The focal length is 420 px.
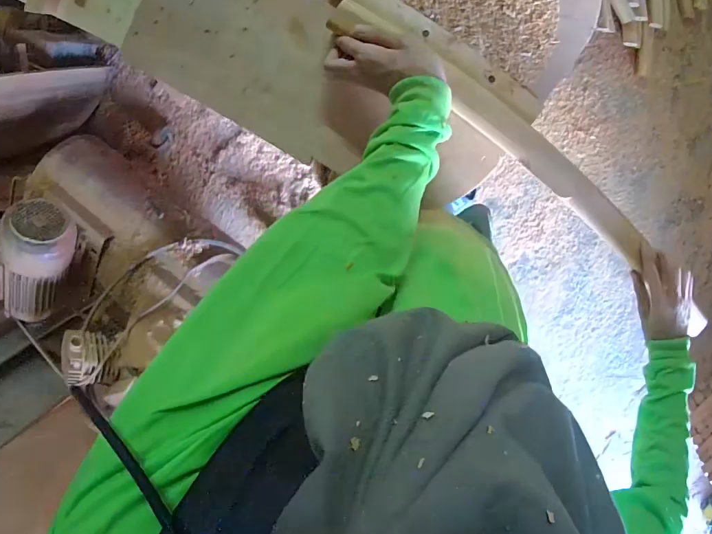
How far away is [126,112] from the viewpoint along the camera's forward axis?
4.485ft

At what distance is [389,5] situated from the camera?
42.4cm

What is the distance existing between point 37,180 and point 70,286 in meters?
0.320

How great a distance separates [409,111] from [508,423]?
0.982 feet

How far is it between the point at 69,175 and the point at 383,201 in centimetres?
95.6

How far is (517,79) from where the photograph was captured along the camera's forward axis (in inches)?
17.36

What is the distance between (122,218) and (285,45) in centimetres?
68.2

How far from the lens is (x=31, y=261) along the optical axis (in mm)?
684

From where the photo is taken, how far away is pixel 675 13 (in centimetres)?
87.0

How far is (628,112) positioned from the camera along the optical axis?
1081 mm

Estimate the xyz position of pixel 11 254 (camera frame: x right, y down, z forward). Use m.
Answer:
(-0.722, -0.036, 0.667)

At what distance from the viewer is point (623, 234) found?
45.2 cm

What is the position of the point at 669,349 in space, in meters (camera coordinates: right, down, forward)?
(0.418, 0.106, 0.443)

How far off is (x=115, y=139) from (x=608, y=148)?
1.768 metres

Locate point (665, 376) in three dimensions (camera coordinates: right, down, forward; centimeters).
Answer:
(39.7, 13.7, 42.1)

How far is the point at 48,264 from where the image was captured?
70.9 centimetres

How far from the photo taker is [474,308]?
39.3 centimetres
